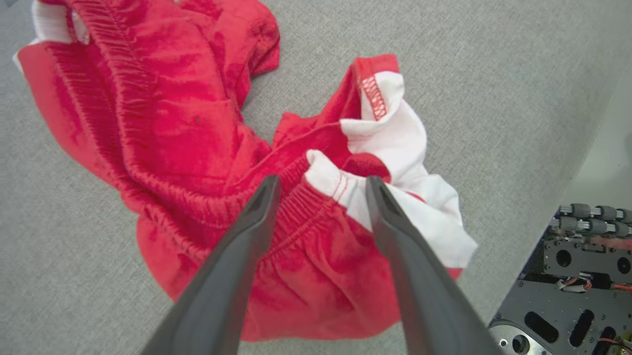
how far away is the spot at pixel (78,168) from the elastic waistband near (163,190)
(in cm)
9.8
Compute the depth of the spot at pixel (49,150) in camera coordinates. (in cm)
15.2
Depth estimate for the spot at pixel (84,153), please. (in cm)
12.8
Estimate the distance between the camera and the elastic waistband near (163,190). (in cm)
10.4
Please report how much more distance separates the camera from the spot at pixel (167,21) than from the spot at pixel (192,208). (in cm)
2.8
